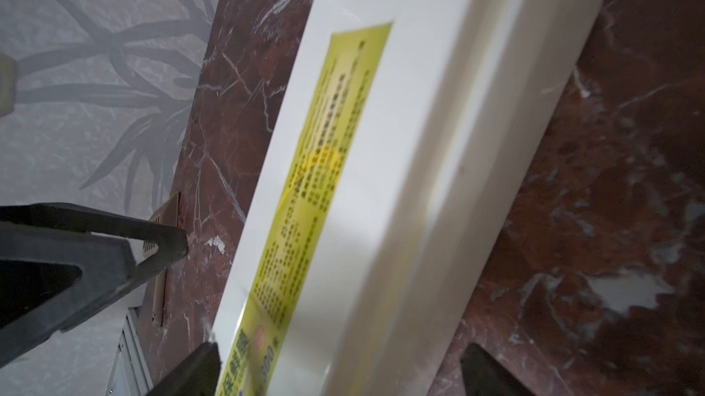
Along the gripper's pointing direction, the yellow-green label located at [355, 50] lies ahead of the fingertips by 39 mm.
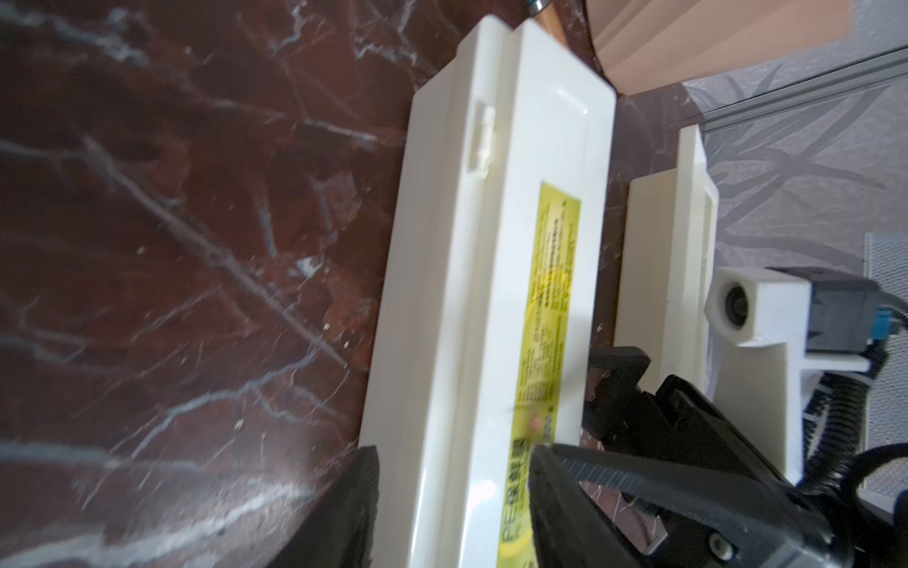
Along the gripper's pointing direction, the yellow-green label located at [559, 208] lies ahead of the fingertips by 97 mm.
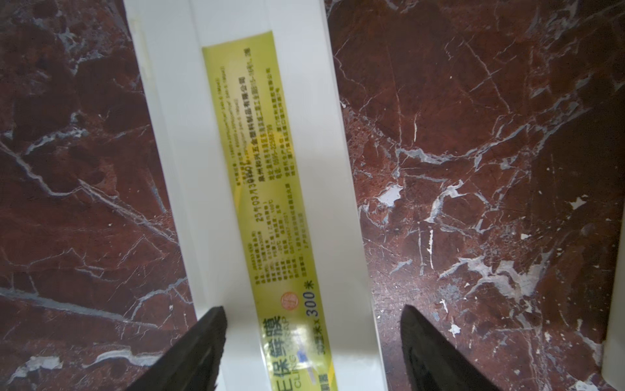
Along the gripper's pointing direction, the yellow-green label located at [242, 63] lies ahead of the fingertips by 41 mm.
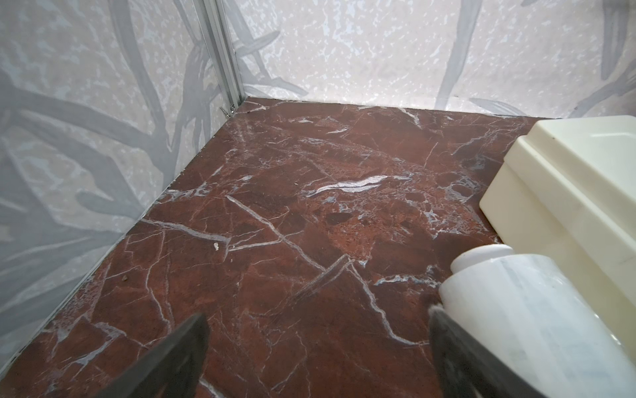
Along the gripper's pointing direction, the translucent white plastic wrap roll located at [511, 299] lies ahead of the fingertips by 17 mm.
